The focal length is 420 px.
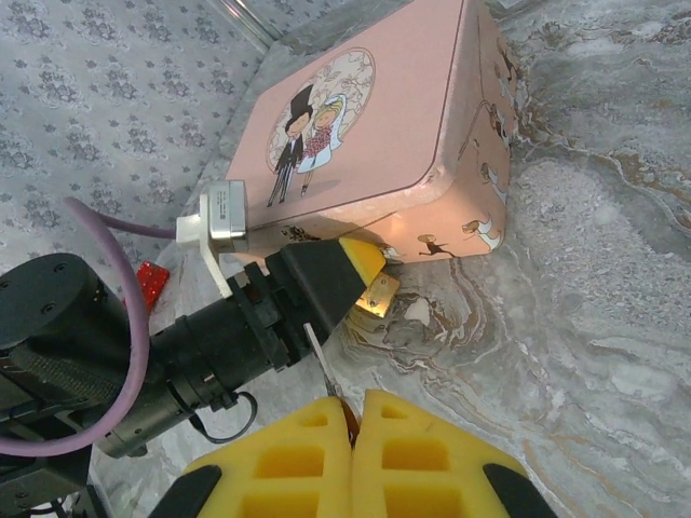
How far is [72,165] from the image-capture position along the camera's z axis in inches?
24.72

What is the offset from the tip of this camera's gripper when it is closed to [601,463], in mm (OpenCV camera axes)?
(114, 57, 95)

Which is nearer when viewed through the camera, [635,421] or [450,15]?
[635,421]

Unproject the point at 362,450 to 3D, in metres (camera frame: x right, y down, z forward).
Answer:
(0.002, 0.031, 0.067)

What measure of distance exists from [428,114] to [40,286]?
0.215m

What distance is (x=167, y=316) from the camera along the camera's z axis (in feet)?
1.818

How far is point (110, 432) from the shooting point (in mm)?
228

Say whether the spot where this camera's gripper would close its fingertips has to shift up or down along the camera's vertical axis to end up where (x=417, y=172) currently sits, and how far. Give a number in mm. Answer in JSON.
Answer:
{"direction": "up", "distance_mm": 82}

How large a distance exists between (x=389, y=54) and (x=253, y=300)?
7.72 inches

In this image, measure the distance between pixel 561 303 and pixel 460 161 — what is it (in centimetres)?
9.6

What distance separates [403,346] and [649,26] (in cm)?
26.2

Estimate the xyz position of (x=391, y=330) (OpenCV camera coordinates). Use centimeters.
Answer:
(3.2, 5.1, 30.0)

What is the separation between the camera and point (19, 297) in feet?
0.616

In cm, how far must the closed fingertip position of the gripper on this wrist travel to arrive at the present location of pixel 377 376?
20.4

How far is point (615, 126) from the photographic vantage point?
25.3 centimetres

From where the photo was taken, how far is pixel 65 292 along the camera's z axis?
185 mm

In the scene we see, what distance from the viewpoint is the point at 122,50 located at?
65.3 centimetres

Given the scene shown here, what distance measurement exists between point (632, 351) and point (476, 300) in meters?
0.088

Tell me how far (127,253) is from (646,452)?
716mm

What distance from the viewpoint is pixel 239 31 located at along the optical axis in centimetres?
77.3

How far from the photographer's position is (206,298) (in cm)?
50.4

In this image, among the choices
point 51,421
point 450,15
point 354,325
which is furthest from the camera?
point 354,325

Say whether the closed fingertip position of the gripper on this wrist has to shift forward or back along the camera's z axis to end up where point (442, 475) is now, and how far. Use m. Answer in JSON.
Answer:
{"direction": "back", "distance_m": 0.033}

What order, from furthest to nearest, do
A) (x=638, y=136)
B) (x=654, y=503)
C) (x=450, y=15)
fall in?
(x=450, y=15) → (x=638, y=136) → (x=654, y=503)

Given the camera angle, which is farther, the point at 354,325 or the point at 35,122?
the point at 35,122

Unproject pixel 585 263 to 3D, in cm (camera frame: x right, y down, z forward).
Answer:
(13.2, 0.2, 23.1)

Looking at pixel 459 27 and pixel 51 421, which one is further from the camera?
pixel 459 27
